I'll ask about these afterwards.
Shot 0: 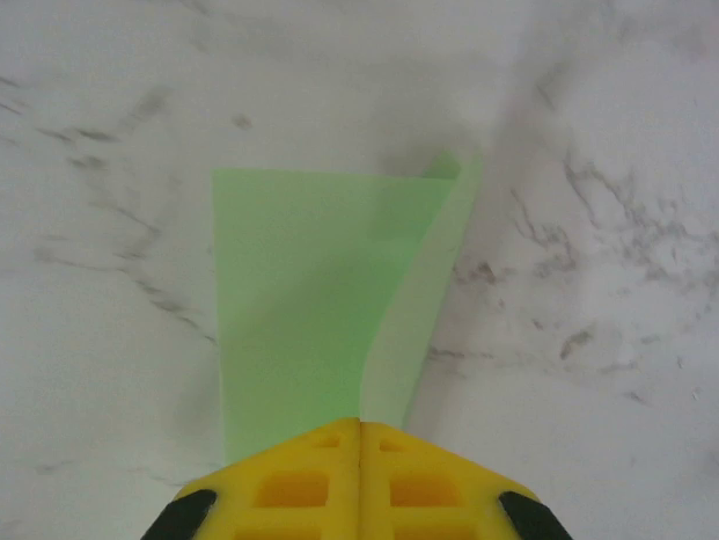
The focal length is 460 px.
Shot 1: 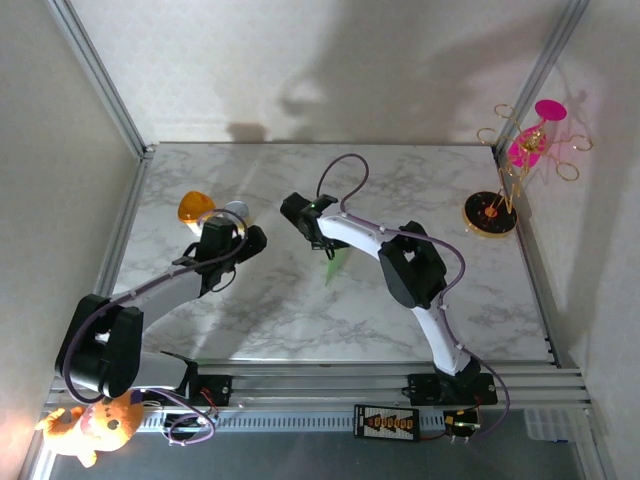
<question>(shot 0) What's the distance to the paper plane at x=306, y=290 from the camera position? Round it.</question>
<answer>13 cm</answer>
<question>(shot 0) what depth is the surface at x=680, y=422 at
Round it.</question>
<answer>17 cm</answer>
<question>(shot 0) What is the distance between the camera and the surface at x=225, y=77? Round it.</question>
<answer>12 cm</answer>
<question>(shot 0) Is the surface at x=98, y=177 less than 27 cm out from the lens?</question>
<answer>yes</answer>
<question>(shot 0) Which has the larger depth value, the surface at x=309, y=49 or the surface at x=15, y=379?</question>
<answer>the surface at x=309, y=49</answer>
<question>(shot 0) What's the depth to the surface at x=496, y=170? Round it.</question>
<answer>15 cm</answer>
